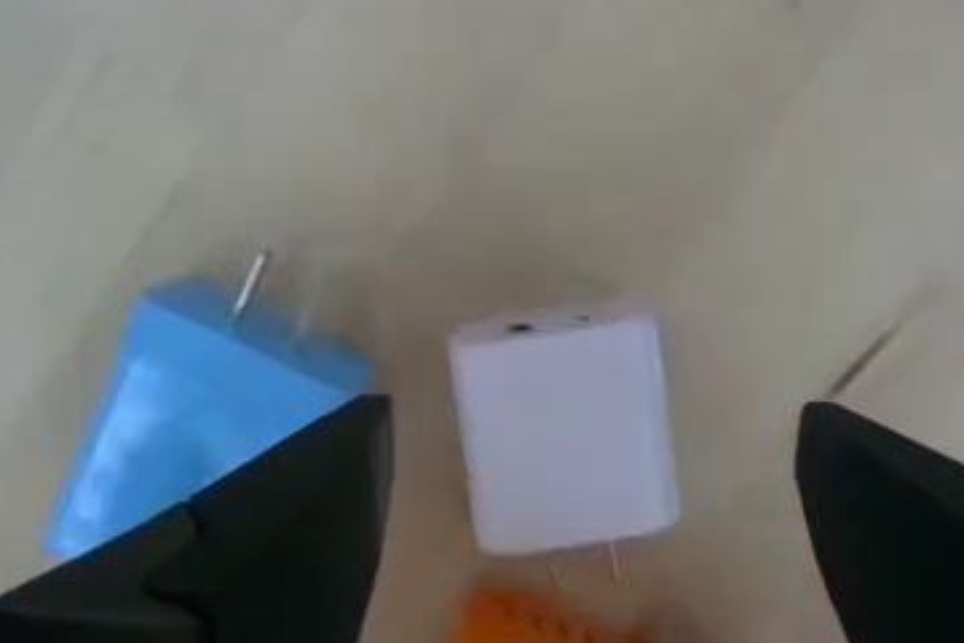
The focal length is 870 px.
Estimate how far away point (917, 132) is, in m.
0.19
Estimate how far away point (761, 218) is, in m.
0.19
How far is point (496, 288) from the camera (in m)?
0.19
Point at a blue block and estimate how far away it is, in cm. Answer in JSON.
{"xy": [220, 384], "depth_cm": 16.0}
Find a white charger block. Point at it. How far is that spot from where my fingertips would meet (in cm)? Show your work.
Where the fingertips would meet: at (591, 436), depth: about 11.0 cm
White charger block: at (560, 368), depth: about 16.3 cm
Ahead = object depth - fingertip depth = 16.3 - 11.0 = 5.3 cm
Right of the fingertips: about -0.1 cm
Down from the fingertips: about -0.3 cm
Distance = sqrt(ahead^2 + right^2 + down^2) = sqrt(5.3^2 + (-0.1)^2 + (-0.3)^2) = 5.3 cm
